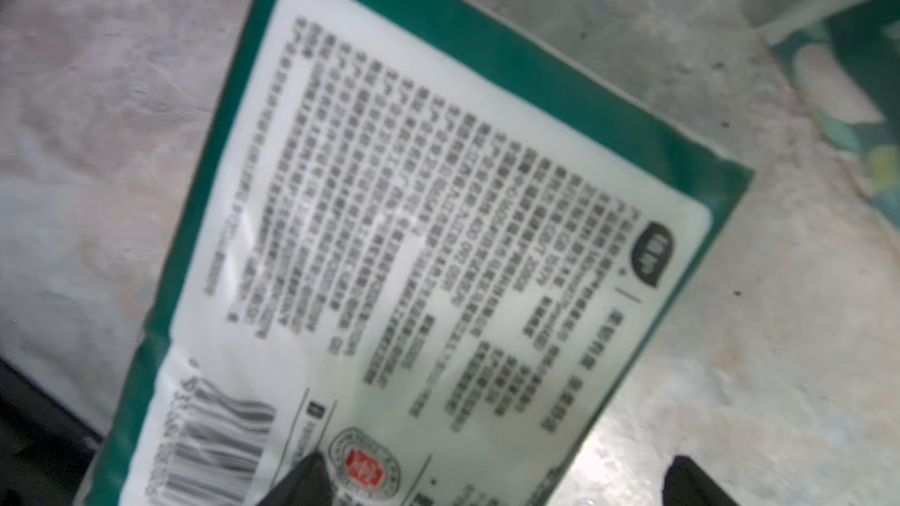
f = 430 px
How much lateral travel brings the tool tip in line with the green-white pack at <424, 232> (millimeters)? 14 millimeters to the left to line up with the green-white pack at <424, 232>.
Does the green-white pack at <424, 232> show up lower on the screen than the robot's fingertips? No.
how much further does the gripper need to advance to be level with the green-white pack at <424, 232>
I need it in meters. Looks like 0.01 meters.
